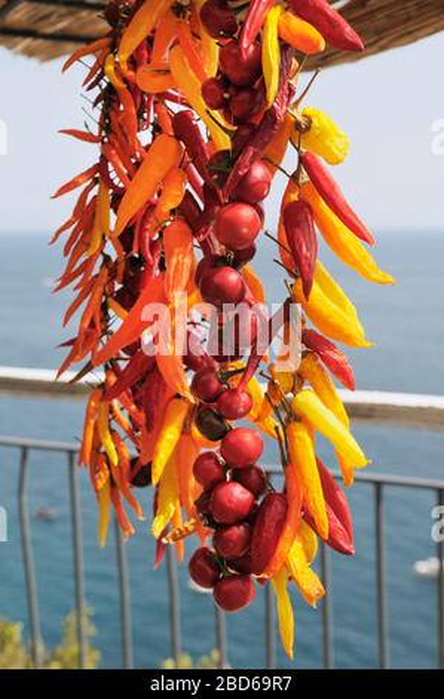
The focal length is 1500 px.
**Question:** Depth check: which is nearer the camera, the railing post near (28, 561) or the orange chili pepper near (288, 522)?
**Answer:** orange chili pepper

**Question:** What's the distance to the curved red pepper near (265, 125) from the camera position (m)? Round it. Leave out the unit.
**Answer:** 1.2

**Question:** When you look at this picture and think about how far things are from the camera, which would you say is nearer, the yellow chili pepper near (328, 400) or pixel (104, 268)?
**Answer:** yellow chili pepper near (328, 400)

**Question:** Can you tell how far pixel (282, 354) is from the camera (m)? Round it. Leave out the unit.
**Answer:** 1.3

